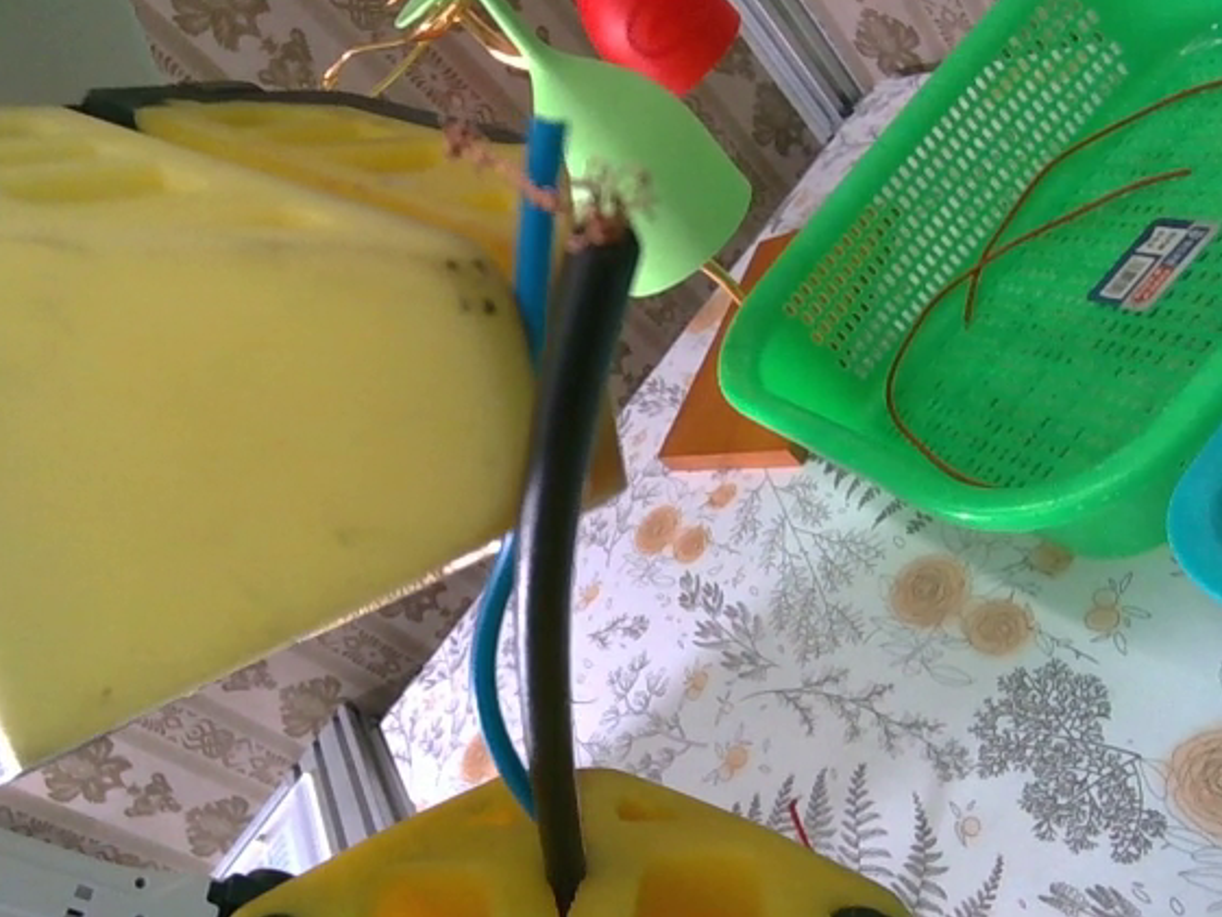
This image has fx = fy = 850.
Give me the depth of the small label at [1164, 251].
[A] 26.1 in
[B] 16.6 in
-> [B]
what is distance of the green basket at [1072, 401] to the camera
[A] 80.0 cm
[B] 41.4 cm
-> [B]
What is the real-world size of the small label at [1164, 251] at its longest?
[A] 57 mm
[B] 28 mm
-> [A]
